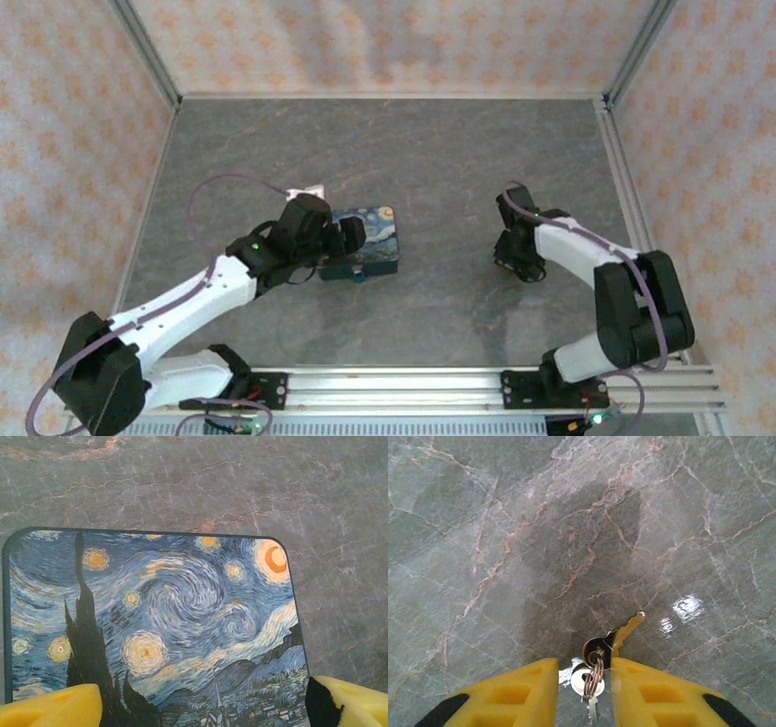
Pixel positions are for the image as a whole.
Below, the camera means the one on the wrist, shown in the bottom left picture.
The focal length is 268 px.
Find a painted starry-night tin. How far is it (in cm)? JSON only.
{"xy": [156, 619], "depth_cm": 14.6}
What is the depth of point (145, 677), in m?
0.138
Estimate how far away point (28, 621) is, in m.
0.121
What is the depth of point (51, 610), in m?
0.126
